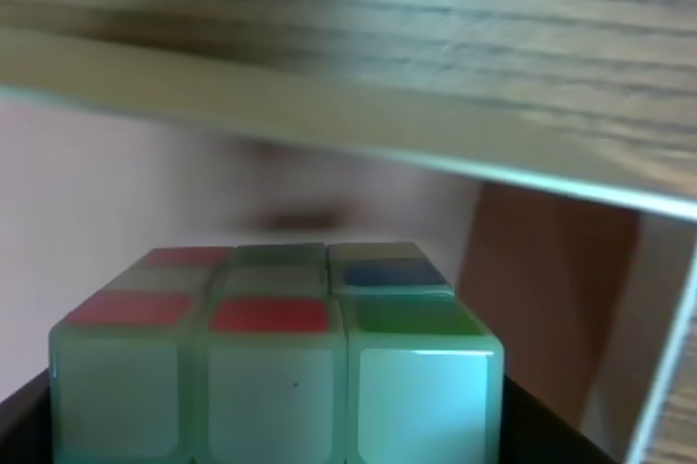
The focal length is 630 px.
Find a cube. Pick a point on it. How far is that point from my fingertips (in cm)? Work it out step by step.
Where the fingertips would meet: pixel (262, 400), depth ≈ 9.5 cm
Cube: pixel (272, 339), depth ≈ 7.6 cm
Forward = object depth − fingertip depth = 7.6 − 9.5 = -1.9 cm
Right of the fingertips ≈ 0.1 cm
Down from the fingertips ≈ -1.4 cm
Distance = √(forward² + right² + down²) = √((-1.9)² + 0.1² + (-1.4)²) = 2.4 cm
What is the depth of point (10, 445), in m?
0.069
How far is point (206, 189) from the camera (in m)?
0.180
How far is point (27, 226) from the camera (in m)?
0.186
